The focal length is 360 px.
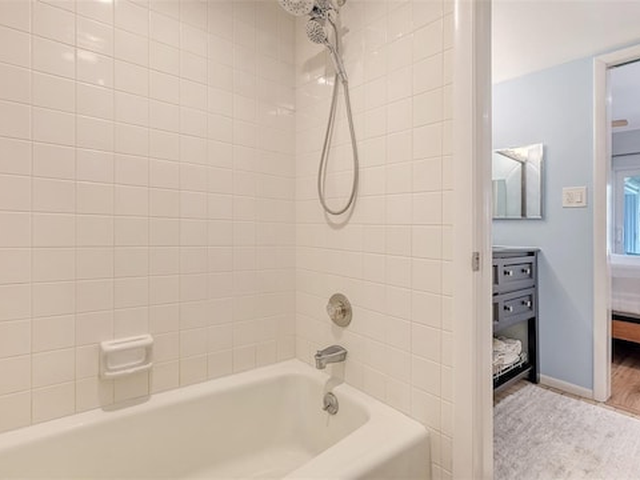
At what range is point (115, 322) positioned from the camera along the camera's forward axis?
125 cm

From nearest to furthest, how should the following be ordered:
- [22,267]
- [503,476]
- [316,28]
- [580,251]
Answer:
[22,267] → [316,28] → [503,476] → [580,251]

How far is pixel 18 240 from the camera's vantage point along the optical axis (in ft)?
3.53

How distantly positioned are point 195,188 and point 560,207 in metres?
2.37

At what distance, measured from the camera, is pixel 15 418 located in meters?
1.09

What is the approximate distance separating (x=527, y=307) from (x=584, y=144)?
111 cm

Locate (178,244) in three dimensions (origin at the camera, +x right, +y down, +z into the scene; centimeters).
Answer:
(-55, 2, 138)

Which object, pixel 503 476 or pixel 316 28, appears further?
pixel 503 476

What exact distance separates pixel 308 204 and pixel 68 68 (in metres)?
1.00

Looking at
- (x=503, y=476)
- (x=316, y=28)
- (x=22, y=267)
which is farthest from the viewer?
(x=503, y=476)

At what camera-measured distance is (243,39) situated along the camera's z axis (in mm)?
1544

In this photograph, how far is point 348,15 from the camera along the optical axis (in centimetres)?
146

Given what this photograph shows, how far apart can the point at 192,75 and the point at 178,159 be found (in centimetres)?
34

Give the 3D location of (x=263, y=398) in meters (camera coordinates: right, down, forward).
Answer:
(-0.24, 0.67, 1.53)

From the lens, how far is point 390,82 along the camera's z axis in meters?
1.30

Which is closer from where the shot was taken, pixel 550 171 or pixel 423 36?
pixel 423 36

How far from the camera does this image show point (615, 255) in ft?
15.4

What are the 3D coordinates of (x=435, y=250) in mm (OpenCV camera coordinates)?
(364, 32, 1171)

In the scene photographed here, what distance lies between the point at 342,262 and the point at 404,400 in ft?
1.83

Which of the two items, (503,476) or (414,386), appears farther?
(503,476)

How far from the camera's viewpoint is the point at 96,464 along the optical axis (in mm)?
1160

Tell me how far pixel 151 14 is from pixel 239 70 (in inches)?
14.6

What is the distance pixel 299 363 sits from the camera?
1.69m
